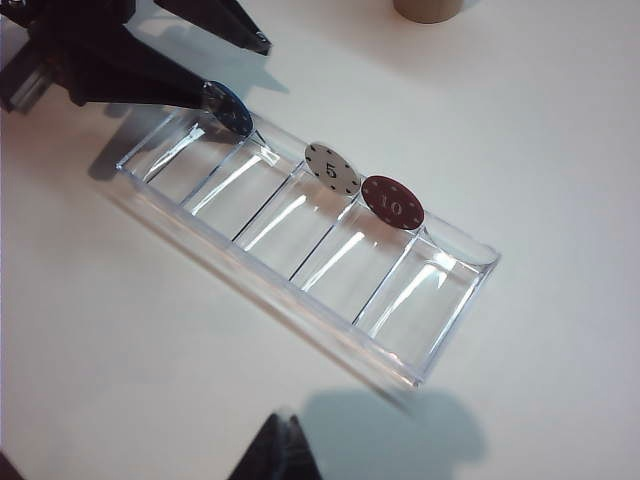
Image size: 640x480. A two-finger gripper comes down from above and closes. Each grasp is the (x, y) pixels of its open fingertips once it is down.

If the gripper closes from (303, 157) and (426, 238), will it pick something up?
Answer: Yes

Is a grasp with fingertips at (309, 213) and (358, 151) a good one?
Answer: Yes

